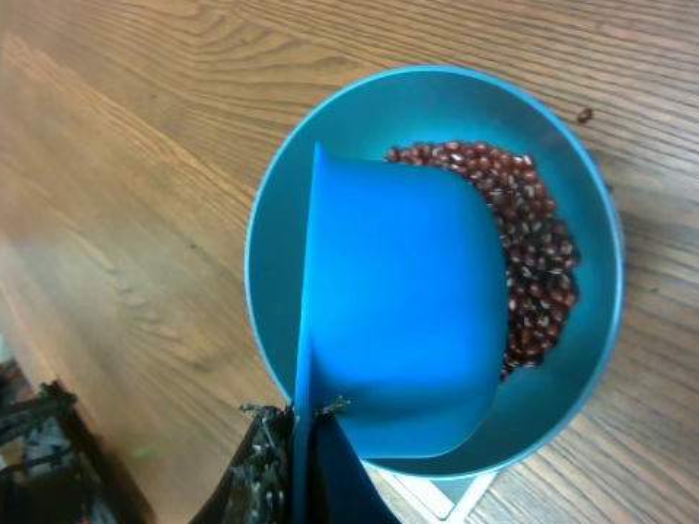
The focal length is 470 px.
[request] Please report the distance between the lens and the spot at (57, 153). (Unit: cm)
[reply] It's roughly 57.2 centimeters from the lens.
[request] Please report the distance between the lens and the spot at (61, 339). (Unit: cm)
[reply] It's roughly 57.5 centimeters from the lens.
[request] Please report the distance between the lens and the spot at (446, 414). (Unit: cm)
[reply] It's roughly 11.2 centimeters from the lens.
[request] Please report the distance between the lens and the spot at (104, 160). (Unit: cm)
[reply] It's roughly 50.8 centimeters from the lens.
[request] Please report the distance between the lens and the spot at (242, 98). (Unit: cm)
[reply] It's roughly 38.3 centimeters from the lens.
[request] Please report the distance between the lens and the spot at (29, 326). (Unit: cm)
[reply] It's roughly 63.0 centimeters from the lens.
